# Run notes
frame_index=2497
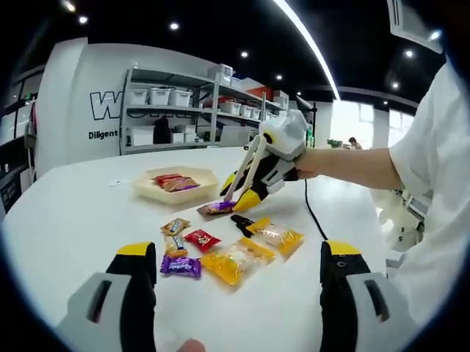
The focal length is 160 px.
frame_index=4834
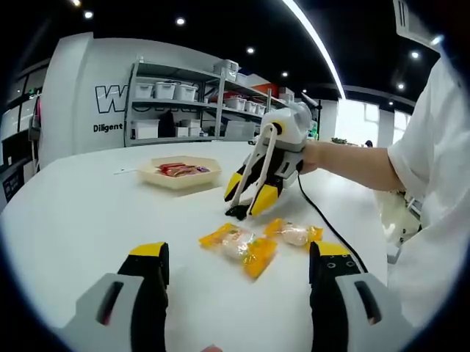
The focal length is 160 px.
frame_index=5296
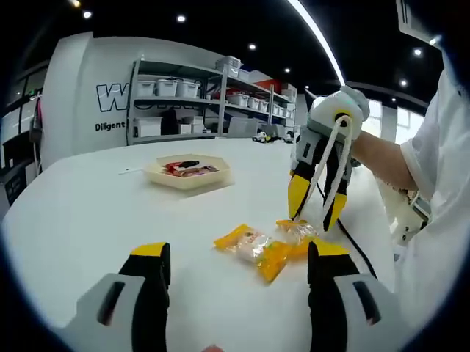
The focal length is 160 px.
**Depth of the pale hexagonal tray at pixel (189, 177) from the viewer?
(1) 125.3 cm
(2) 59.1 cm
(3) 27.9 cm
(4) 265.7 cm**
3

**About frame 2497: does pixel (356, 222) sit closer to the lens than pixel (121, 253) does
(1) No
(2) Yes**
1

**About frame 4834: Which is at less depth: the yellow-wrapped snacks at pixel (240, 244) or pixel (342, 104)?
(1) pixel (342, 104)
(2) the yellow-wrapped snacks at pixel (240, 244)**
2

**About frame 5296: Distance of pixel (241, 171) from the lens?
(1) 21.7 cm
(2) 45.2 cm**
2

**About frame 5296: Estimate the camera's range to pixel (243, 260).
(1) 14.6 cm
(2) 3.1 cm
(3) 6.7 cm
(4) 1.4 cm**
1

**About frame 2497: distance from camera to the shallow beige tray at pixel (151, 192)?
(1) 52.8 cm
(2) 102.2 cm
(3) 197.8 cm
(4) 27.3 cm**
4

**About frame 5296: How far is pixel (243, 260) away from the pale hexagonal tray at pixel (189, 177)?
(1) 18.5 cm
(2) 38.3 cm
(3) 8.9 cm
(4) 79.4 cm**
1

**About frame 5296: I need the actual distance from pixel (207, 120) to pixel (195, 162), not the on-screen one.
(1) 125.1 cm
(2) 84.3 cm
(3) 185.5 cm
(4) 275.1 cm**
4

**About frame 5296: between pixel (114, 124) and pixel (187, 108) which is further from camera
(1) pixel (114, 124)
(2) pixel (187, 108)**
2

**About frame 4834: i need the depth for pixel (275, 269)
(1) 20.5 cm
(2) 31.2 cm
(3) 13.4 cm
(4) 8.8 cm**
3

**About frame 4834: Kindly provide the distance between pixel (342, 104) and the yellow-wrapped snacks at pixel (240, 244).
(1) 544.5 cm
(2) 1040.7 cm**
1

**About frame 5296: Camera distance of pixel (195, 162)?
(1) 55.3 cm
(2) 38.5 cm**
2

